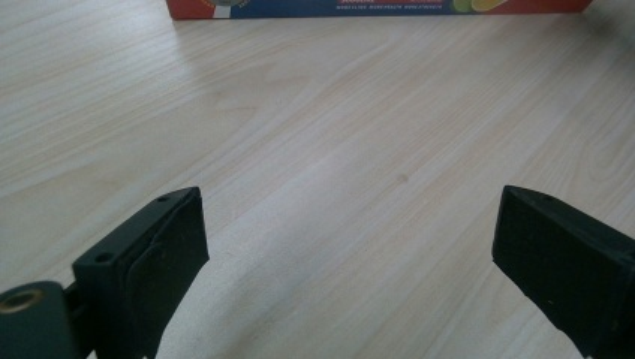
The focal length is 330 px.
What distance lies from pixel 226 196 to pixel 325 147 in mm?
60

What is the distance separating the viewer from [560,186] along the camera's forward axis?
196 millimetres

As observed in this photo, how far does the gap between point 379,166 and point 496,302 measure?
0.294 feet

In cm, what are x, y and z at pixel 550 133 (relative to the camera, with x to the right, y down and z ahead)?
(15.4, -3.0, 21.3)

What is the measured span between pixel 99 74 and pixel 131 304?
6.82 inches

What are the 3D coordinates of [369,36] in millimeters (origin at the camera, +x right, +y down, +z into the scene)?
(36, -101, 229)

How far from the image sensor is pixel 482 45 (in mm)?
242

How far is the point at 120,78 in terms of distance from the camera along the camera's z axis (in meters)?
0.185

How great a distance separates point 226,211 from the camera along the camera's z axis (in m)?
0.160

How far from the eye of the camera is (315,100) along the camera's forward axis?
197 millimetres

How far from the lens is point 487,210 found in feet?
0.594

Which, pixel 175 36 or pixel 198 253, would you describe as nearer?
pixel 198 253

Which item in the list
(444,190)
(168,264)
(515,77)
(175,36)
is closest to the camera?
(168,264)

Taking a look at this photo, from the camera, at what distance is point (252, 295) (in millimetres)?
145

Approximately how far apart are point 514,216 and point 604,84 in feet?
0.788

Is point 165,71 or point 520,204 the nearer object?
point 520,204

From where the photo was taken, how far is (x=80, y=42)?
7.53 inches

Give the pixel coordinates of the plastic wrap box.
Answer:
(375, 6)
